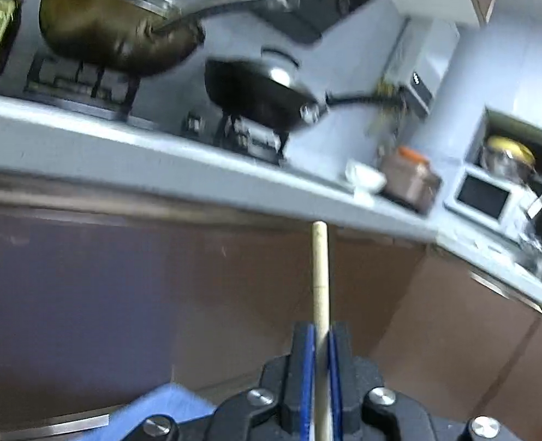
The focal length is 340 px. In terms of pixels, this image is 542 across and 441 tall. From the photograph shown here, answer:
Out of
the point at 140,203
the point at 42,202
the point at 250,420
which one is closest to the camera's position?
the point at 250,420

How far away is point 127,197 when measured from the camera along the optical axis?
1.010 feet

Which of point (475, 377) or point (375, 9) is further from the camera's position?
point (375, 9)

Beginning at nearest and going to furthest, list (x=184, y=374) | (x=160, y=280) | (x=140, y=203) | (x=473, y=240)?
(x=140, y=203), (x=160, y=280), (x=184, y=374), (x=473, y=240)

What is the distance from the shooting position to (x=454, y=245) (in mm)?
979

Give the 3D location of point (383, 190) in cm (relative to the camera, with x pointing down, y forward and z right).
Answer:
(-13.8, 142.4, 49.7)

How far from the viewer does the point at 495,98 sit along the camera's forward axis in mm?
1368

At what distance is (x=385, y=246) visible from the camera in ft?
2.517

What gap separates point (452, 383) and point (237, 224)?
3.201 feet

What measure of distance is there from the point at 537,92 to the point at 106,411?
201.7 cm

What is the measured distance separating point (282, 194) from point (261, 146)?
14.24 inches

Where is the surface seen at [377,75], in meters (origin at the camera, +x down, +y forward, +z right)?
(-0.671, 1.371, 0.464)

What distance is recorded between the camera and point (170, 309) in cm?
40.4

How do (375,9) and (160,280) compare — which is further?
(375,9)

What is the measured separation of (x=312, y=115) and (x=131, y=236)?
0.504m

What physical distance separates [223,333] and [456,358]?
85.5 centimetres

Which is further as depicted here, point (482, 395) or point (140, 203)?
point (482, 395)

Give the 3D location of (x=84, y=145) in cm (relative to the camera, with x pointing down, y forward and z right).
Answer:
(-6.5, 25.1, -16.1)

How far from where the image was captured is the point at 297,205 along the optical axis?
1.548 ft

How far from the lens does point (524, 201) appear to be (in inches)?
47.04

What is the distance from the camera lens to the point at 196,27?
1.466 feet

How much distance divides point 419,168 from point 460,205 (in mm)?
321

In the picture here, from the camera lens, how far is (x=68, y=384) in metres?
0.327
